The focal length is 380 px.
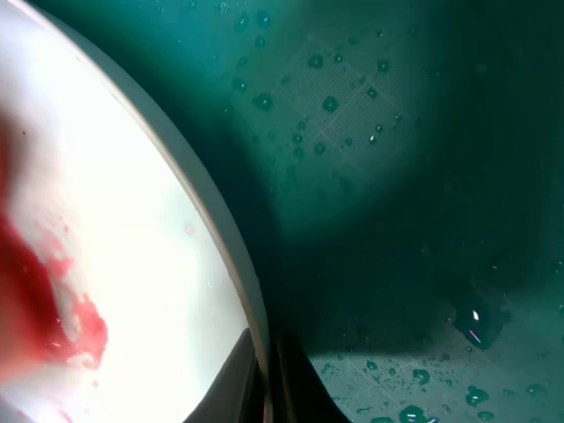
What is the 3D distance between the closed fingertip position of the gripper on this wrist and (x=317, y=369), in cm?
1.6

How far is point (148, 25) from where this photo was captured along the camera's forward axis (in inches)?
3.16

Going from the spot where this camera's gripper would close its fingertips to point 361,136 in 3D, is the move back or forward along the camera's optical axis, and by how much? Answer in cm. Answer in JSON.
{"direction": "back", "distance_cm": 1.9}

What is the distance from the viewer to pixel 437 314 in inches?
3.34

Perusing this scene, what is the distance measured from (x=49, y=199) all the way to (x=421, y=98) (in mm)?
98

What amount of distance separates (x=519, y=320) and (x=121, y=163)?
95 millimetres

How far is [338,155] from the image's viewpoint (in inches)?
3.11

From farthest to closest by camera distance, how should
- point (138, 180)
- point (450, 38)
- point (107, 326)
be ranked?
point (107, 326) → point (138, 180) → point (450, 38)

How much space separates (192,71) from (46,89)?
0.133 ft

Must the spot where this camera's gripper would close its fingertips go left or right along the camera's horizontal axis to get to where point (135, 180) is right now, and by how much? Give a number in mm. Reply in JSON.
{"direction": "left", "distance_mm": 32}

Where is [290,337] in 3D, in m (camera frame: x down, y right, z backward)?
(0.028, 0.002, -0.085)

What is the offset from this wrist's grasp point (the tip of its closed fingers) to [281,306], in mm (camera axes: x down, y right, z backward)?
(-11, 4, -1)

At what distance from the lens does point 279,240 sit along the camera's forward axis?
0.295ft

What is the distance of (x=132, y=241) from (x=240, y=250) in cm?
3.2

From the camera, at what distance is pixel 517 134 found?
0.07 metres

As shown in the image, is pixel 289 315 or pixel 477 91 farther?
pixel 289 315

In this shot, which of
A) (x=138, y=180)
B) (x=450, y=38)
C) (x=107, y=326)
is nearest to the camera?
(x=450, y=38)

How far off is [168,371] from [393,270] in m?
0.07

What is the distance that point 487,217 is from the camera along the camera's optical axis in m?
0.07

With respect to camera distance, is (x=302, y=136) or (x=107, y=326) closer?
(x=302, y=136)

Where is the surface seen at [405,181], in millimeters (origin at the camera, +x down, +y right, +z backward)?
(-6, 25, -77)

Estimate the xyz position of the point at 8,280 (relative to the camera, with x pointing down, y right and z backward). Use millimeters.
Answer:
(22, -89, -120)

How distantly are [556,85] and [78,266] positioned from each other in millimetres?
121

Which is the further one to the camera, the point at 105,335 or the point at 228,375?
the point at 105,335

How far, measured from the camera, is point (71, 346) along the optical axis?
0.409 ft

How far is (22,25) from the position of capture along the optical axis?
0.09m

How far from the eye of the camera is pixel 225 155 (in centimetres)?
8.6
